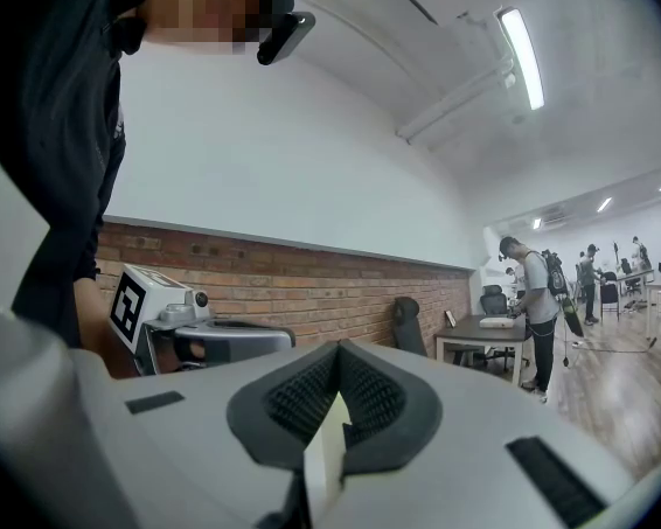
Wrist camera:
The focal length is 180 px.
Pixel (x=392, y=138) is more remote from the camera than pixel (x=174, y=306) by 1.29 m.
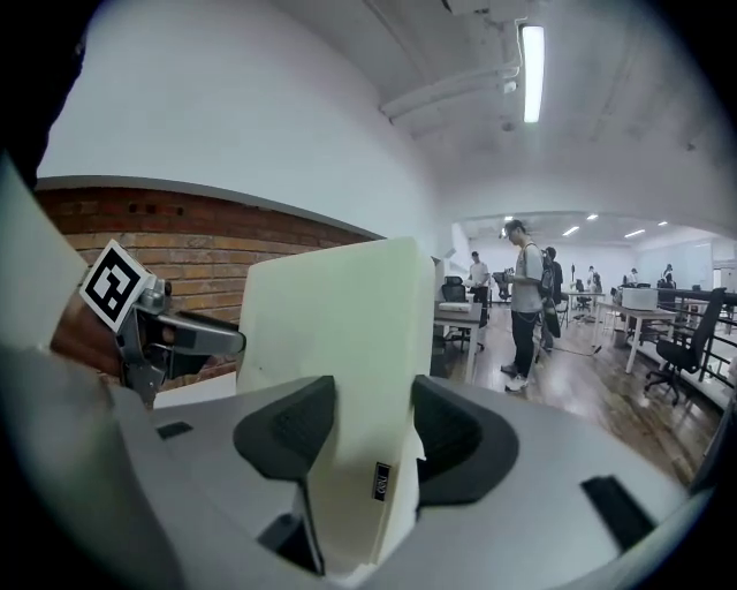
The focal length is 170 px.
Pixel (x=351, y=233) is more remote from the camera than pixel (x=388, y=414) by 1.12 m.
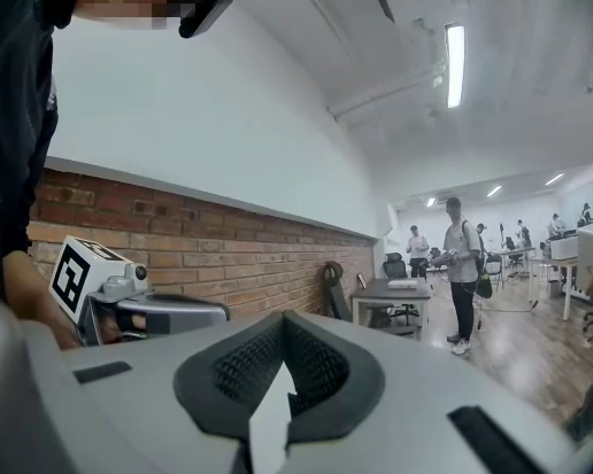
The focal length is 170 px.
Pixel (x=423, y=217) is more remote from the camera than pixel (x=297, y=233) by 4.11 m.
